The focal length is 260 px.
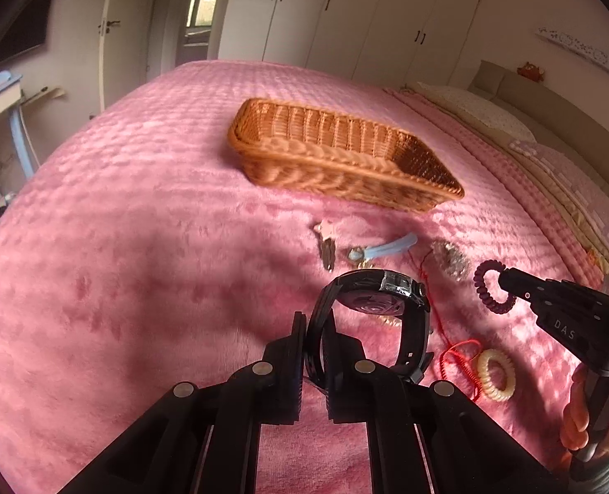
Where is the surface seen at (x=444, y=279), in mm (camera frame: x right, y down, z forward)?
(147, 34, 238)

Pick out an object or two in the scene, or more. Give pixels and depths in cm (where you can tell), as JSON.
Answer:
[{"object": "black watch", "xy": [377, 300], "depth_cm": 11.6}, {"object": "cream spiral tie", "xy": [495, 373]}, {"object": "small hair clip", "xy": [328, 243], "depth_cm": 23.3}, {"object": "bed", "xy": [336, 156]}]

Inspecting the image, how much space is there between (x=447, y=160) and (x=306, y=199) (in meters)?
0.482

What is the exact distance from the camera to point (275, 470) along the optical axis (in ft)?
0.329

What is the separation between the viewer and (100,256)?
0.165m

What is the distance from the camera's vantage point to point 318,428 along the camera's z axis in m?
0.122

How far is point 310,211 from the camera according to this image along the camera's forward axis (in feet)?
0.865

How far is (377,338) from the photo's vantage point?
0.175 metres

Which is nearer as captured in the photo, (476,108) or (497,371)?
(497,371)

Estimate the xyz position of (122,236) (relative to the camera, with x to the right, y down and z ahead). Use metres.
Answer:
(-0.162, -0.010, 0.185)

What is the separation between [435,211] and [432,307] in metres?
0.186

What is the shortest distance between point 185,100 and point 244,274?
0.491 metres

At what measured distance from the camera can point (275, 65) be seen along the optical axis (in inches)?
41.89

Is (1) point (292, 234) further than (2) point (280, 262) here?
Yes

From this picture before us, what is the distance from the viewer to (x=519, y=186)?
2.023ft

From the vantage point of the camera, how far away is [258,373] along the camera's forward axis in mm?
72

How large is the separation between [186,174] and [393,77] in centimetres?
229.0

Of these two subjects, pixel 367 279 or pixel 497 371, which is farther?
pixel 497 371
